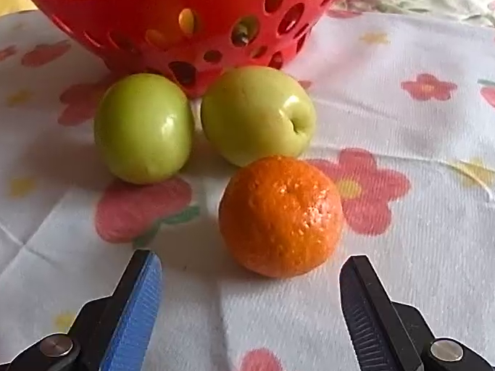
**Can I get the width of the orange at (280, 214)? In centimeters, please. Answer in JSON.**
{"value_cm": 4.5}

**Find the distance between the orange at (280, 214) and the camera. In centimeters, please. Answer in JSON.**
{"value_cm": 14.8}

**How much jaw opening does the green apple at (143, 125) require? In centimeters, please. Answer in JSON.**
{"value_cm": 4.7}

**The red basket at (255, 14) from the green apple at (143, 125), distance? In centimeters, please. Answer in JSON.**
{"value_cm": 7.5}

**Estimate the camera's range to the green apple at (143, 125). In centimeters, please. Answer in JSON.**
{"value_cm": 19.2}

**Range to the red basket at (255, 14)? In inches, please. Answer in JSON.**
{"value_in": 8.2}

